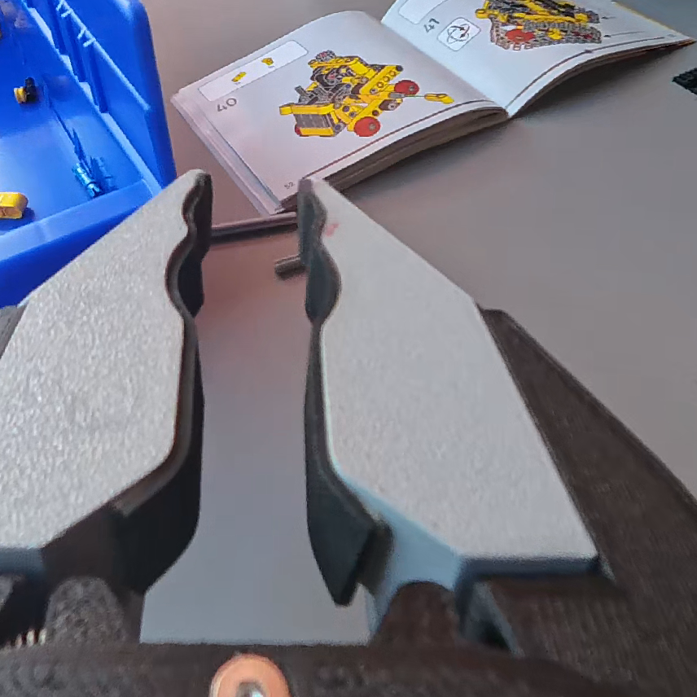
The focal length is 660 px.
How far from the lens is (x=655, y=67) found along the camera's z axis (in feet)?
1.032

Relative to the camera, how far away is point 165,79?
30.4 cm

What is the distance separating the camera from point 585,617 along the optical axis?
0.067 m

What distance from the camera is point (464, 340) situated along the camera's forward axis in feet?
0.305

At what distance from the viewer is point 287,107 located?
27.5 cm

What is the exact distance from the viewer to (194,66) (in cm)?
31.2

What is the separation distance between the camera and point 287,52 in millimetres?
298

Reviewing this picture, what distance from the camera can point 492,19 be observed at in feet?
1.008
